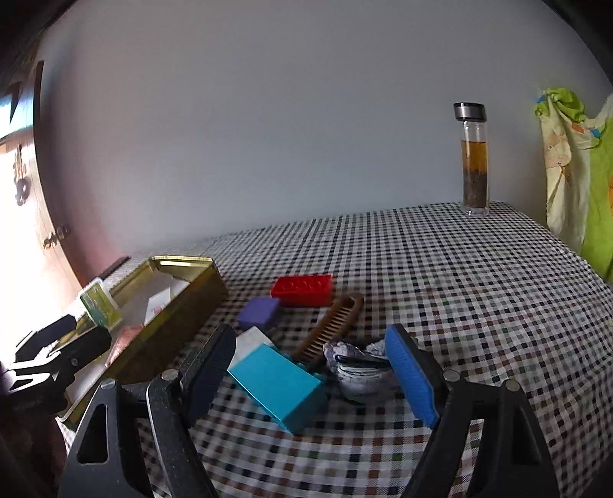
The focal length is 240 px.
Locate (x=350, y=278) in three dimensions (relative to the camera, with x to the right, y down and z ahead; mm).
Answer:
(50, 18, 278)

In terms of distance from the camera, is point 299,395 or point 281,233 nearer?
point 299,395

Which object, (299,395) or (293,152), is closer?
(299,395)

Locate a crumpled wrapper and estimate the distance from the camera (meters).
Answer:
[358, 365], 0.140 meters

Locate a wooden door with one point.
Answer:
(23, 214)

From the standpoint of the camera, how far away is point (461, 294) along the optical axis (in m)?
0.21

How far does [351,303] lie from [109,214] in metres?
0.83

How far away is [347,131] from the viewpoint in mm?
393

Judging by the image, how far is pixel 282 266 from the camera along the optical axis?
0.34 m

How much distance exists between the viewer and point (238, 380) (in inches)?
5.83

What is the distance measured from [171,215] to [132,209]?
17.4cm

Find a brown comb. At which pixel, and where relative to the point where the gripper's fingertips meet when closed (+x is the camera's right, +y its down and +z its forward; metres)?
[329,327], offset (0.017, 0.020, 0.073)

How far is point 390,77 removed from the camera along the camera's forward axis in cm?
31.9

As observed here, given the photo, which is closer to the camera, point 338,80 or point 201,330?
point 201,330

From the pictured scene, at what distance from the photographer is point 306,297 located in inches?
9.64

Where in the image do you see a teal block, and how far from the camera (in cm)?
[277, 385], 14.1 cm

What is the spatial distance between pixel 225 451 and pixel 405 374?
0.14m

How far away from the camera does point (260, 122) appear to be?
0.40 metres

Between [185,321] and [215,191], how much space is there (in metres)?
0.36

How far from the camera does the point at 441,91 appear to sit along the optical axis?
0.31m

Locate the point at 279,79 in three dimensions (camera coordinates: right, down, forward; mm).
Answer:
(-58, -357, 350)
